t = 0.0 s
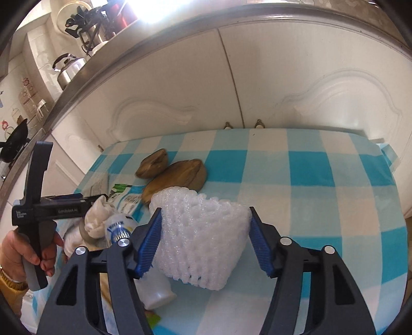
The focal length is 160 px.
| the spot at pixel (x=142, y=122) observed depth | 301 millimetres. |
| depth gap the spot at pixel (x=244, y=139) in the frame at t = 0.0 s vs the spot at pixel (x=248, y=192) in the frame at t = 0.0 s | 60 millimetres. |
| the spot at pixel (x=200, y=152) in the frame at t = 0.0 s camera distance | 235 millimetres. |
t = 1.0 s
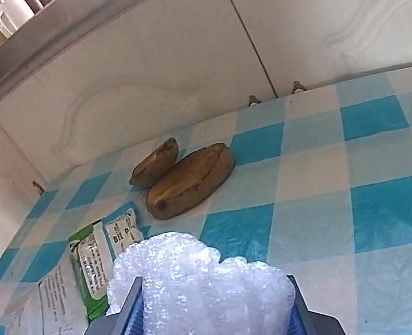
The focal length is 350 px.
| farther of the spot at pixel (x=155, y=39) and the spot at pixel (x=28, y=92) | The spot at pixel (x=28, y=92). |
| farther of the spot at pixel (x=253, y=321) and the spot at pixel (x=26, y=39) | The spot at pixel (x=26, y=39). |
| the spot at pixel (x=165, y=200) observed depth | 292 millimetres. |
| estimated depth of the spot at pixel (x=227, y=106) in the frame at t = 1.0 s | 411 millimetres. |
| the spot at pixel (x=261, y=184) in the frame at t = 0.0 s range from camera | 167 millimetres. |
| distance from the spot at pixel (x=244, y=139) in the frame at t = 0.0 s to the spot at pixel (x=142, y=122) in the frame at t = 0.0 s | 211 millimetres. |
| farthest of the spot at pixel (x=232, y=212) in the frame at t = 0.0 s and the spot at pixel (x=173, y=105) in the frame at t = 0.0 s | The spot at pixel (x=173, y=105) in the frame at t = 0.0 s. |
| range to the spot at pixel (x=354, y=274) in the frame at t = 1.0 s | 173 millimetres. |
